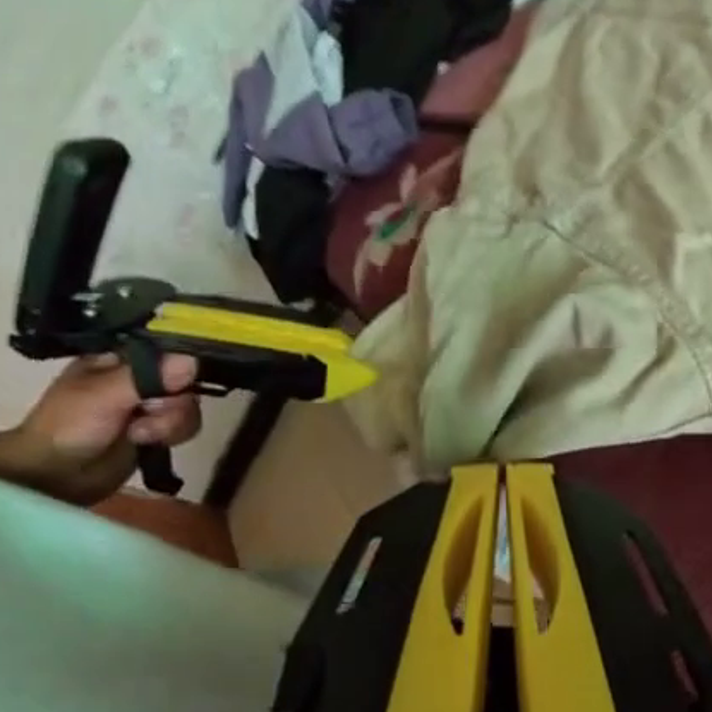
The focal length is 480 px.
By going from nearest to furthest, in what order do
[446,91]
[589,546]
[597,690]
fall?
[597,690], [589,546], [446,91]

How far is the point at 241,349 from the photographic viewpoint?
23.0cm

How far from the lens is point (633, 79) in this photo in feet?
0.910

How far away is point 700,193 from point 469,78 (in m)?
0.348

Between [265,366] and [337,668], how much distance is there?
17.8 centimetres

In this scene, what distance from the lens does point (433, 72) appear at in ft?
1.829

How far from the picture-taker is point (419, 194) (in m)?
0.451

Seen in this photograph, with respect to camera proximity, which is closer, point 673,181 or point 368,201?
point 673,181

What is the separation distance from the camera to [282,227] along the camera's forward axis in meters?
0.640

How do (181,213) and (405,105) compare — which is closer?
(405,105)

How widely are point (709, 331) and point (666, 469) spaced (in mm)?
66

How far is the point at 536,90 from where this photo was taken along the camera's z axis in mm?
346

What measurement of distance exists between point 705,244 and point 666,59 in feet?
0.589

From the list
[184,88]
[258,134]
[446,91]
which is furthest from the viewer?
[184,88]

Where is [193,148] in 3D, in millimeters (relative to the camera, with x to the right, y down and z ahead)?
(-632, -782, 1774)

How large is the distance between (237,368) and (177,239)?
6.093ft

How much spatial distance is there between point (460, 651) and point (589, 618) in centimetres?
2.2

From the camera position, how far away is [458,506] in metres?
0.094

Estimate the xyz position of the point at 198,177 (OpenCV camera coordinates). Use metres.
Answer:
(-0.617, -0.684, 1.826)

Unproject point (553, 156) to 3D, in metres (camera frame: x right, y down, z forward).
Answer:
(0.118, -0.135, 0.289)

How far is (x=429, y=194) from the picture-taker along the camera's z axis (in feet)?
1.436

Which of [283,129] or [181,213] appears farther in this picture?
[181,213]

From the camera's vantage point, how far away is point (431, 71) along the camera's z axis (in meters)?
0.559
